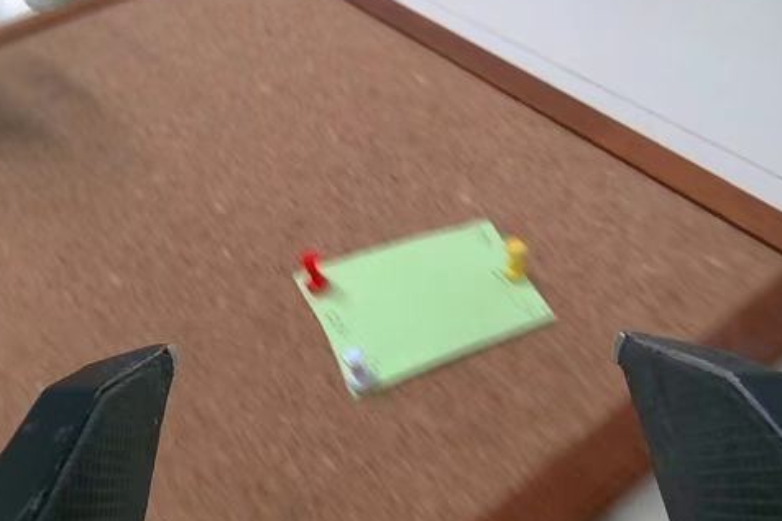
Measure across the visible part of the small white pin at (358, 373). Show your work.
Actual size ≈ 1.5 cm
Endpoints: (347, 349), (367, 392)
Size in the image = √((367 − 347)² + (392 − 349)²) = 47 px
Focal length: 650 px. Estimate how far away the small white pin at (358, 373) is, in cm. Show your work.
Depth = focal length × actual size ÷ size in the image = 650 × 1.5 ÷ 47 = 20.7 cm
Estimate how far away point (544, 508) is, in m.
0.168
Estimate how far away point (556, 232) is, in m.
0.234
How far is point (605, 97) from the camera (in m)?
0.305
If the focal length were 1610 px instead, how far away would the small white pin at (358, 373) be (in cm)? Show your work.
Depth = focal length × actual size ÷ size in the image = 1610 × 1.5 ÷ 47 = 51.4 cm
